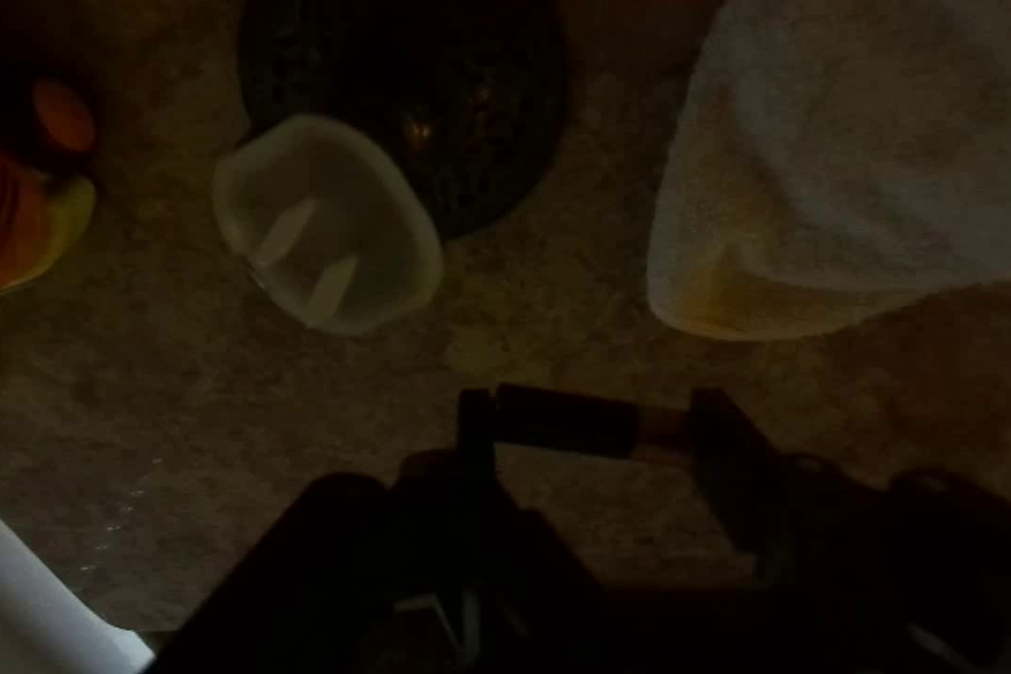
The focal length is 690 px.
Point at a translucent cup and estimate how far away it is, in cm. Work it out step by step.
Position in the image: (326, 224)
Edges: (265, 132), (388, 322)
Size in pixels = sqrt((388 - 265)^2 + (322 - 132)^2) = 226 px
Physical size: about 4.0 cm
Distance from the camera = focal length * physical size / size in pixels = 690 * 4.0 / 226 = 12.2 cm
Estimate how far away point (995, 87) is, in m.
0.16
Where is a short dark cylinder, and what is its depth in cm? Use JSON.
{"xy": [564, 421], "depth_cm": 16.3}
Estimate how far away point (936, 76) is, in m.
0.16
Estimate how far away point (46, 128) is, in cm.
18.5
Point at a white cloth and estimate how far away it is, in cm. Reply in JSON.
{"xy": [859, 168], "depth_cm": 17.9}
